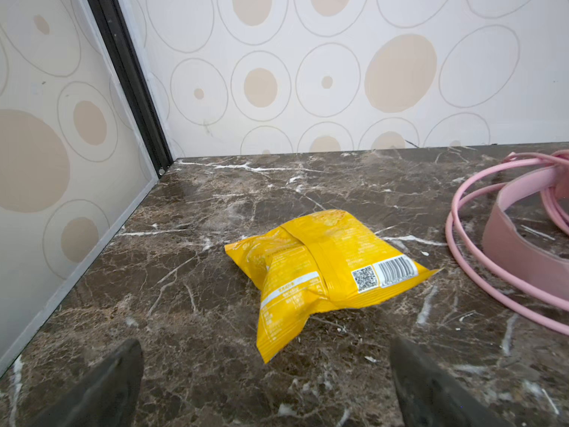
Robot, how far are your fingertips from the headphones @ <532, 259>? Reply in plain English.

Around 8.7 inches to the headphones @ <532, 259>.

Robot, how far are your fingertips from the snack bag @ <322, 274>? Reply in plain English.

Around 3.5 inches to the snack bag @ <322, 274>.

